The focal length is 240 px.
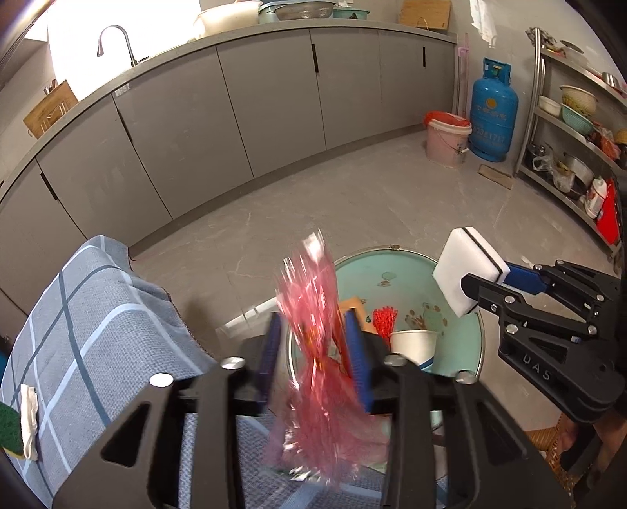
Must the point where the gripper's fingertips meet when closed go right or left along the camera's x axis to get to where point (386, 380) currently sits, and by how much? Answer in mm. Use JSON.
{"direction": "right", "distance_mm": 26}

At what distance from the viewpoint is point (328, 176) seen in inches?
44.78

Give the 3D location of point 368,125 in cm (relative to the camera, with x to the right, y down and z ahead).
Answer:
(32.6, -73.8, 119.5)

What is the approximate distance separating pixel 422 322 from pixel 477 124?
1.42m

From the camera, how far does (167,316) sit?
0.24 m

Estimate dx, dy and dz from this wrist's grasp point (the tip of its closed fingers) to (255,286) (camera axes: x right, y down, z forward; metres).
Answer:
(-0.185, 0.062, 0.657)

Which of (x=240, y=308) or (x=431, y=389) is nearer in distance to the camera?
(x=431, y=389)

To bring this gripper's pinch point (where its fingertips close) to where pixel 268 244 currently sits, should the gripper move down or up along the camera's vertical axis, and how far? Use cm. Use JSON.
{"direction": "up", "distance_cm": 8.3}

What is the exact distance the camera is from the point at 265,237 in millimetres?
927

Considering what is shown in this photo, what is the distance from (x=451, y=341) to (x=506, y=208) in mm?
1022

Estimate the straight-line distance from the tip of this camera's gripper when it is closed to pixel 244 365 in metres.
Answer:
0.06

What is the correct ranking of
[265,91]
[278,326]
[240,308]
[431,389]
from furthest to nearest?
1. [265,91]
2. [240,308]
3. [278,326]
4. [431,389]

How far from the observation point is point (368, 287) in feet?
1.10

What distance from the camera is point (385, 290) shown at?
34.3 centimetres

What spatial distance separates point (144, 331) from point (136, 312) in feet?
0.10

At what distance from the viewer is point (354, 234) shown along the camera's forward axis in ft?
2.88

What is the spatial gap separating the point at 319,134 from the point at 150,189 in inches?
32.56

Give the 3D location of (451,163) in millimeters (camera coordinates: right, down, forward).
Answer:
(768, -512, 1095)

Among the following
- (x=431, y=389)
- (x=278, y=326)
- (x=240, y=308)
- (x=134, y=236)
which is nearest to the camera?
(x=431, y=389)

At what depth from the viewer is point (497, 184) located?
98.8 cm

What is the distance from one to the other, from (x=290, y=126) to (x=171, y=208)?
651 mm

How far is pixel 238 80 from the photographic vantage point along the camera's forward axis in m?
0.73

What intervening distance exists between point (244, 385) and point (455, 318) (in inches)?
11.43

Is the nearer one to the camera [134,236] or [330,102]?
[134,236]

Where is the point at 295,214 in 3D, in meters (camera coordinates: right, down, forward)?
(-0.063, -0.174, 0.987)

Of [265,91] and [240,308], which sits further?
[265,91]

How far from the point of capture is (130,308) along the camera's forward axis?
17.5cm
